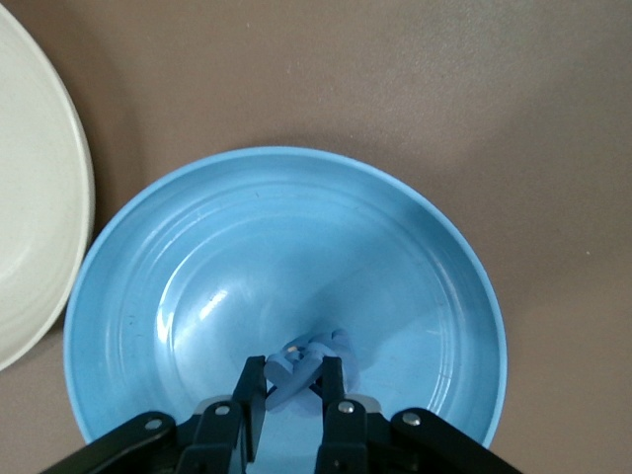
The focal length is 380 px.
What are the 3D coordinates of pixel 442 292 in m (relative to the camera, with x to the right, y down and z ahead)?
(0.059, 0.026, 0.180)

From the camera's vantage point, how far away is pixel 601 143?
0.175m

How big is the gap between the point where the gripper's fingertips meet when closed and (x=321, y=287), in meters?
0.045

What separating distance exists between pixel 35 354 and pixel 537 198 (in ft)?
0.895

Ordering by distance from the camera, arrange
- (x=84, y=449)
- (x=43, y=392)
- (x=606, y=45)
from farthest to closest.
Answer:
(x=43, y=392), (x=606, y=45), (x=84, y=449)

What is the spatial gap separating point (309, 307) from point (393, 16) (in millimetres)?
141

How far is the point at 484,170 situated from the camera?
7.06 inches

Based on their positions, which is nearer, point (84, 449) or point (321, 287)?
point (84, 449)

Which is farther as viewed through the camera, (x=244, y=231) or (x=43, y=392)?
(x=43, y=392)

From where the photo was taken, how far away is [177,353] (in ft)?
0.647

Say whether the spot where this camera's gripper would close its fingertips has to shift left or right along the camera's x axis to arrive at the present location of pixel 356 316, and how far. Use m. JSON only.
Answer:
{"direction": "right", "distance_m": 0.030}

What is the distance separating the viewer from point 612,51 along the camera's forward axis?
0.169m

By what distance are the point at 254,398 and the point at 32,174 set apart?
0.158 m

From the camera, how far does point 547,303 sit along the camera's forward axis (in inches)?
7.38

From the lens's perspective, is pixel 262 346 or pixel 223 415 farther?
pixel 262 346

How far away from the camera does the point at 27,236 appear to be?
0.192 metres

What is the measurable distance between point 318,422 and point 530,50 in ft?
0.680

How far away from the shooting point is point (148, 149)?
186mm

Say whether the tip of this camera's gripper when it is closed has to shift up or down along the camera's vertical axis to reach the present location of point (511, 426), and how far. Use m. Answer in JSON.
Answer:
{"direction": "down", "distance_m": 0.039}

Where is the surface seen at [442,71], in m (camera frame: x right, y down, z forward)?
(0.057, -0.076, 0.174)

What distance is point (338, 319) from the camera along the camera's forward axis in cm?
19.0

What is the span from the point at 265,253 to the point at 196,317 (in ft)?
0.162

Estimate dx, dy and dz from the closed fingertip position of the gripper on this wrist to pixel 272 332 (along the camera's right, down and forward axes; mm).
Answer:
(-13, -12, 30)

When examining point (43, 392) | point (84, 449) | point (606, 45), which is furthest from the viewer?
point (43, 392)

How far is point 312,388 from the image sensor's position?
0.154 meters

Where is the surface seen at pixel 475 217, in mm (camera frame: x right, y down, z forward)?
(76, -10, 183)

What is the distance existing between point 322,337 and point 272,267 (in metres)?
0.042
